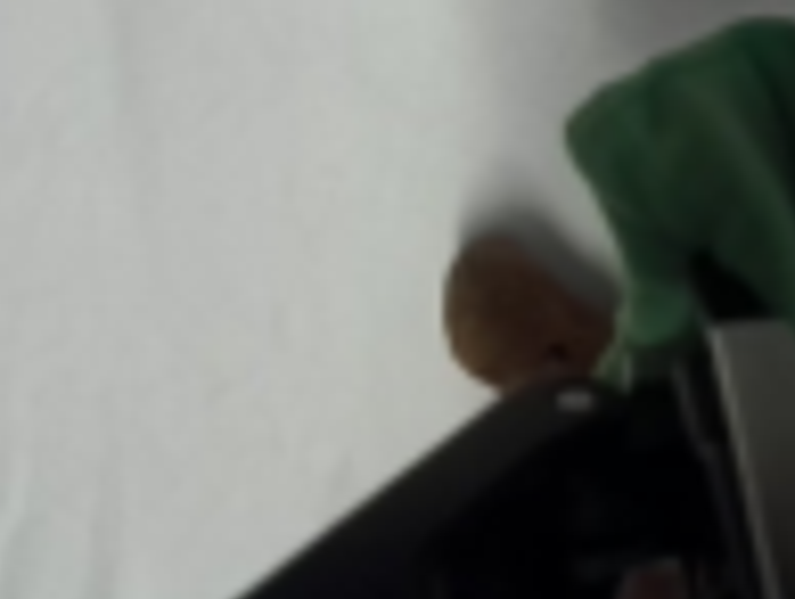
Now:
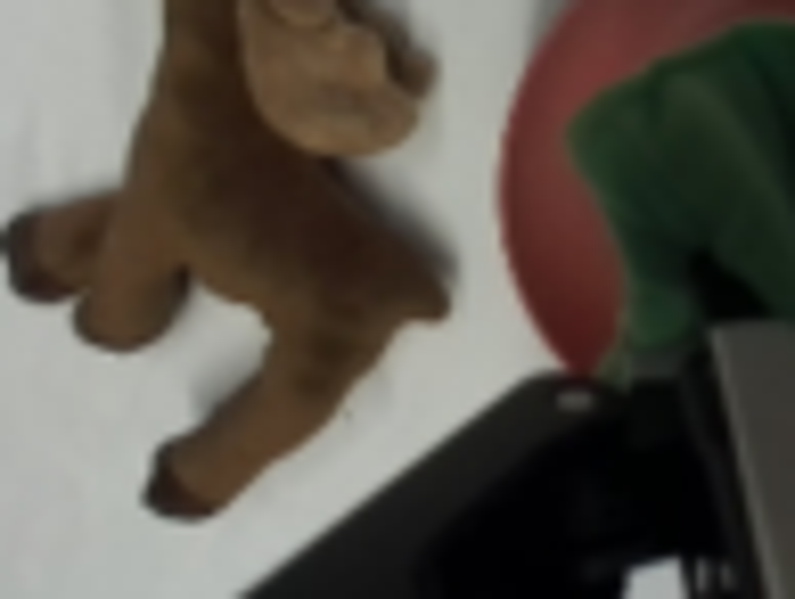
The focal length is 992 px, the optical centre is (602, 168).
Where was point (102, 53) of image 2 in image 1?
[417, 409]
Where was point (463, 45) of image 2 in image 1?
hidden
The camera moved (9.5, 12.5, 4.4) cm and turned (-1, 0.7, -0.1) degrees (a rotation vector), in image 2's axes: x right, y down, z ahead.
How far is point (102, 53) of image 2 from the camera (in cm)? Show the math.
In image 1: (417, 409)
Lens distortion: small
With the camera's turn undone = (417, 409) rotated by (1, -0.7, 0.1) degrees = (405, 391)
Parallax in y = 391 - 53 = 338 px
Pixels from centre = 391 - 168 = 223 px
Depth = (focal length · move down - pixels from centre · move ahead) / parallax = (992 · 12.5 - 223 · 4.4) / 338 = (12400 - 981.2) / 338 = 11418.8 / 338 = 33.8 cm
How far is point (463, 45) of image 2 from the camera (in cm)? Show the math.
In image 1: hidden, so can't triangulate
Depth by eye ≈ 33.1 cm
